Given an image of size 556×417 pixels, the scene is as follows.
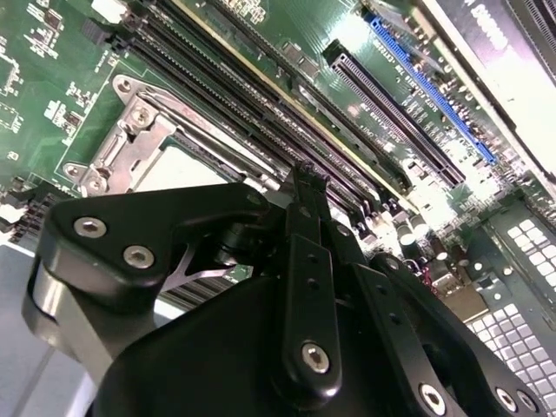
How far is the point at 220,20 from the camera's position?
129mm

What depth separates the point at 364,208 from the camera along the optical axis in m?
0.179

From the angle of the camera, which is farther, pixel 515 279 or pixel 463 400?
pixel 515 279

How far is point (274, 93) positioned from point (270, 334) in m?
0.103

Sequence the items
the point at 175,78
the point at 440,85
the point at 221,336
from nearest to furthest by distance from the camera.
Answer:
the point at 221,336 < the point at 440,85 < the point at 175,78

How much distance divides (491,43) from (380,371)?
0.243ft

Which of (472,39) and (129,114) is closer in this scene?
(472,39)

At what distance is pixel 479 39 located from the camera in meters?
0.073

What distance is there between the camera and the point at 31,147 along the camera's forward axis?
0.163m

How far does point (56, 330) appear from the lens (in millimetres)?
78

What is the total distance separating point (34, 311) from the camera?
0.259 ft

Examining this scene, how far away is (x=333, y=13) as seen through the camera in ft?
0.429

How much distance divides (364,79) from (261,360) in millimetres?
112

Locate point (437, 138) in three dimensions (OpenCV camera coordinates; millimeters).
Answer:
(76, -32, 163)

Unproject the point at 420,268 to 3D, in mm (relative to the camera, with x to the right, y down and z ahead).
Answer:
(81, 36, 193)

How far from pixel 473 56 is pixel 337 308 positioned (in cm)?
6.8

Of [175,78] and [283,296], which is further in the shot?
[175,78]

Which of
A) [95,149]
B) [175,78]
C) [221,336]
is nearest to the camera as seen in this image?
[221,336]

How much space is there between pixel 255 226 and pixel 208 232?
0.016m

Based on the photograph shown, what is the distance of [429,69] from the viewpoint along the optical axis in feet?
0.381

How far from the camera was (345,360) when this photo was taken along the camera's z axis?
0.075m

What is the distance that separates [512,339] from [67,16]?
24.8 centimetres

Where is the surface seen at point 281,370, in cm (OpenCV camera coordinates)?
(0.1, 2.9, 6.1)
